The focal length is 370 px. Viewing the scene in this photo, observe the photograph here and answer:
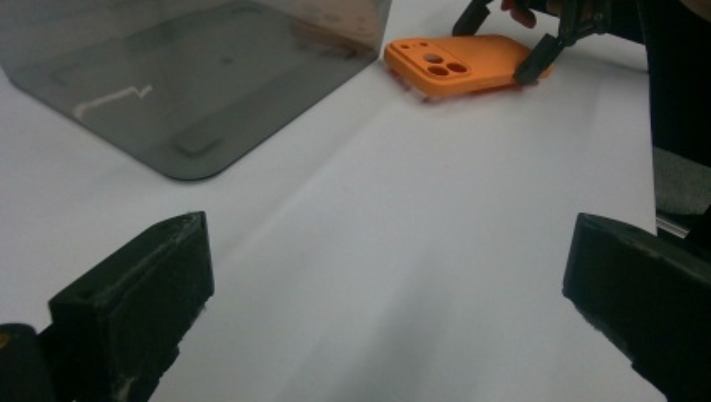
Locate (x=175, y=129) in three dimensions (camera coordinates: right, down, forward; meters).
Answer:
(-0.083, -0.033, 0.167)

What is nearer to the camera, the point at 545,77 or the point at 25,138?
the point at 25,138

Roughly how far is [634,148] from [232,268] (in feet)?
1.051

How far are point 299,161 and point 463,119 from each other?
138mm

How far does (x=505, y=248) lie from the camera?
20.1 centimetres

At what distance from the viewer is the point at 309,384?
0.140 m

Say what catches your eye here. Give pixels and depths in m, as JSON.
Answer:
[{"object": "box", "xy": [193, 74], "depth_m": 0.154}, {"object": "case", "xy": [460, 64], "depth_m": 0.295}]

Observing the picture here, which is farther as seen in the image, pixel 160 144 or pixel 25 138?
pixel 25 138

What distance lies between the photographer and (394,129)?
0.258 m

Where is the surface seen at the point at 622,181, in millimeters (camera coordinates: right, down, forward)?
(193, -14, 261)

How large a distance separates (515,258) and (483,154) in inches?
3.40

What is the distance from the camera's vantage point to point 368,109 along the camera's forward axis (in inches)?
10.58

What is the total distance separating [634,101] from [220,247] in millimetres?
400

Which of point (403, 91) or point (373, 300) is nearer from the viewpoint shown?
point (373, 300)

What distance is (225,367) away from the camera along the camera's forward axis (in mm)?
139

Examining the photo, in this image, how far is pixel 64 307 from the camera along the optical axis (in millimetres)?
53

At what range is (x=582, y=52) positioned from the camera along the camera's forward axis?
41.6 centimetres

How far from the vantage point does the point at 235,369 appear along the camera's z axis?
13.9cm
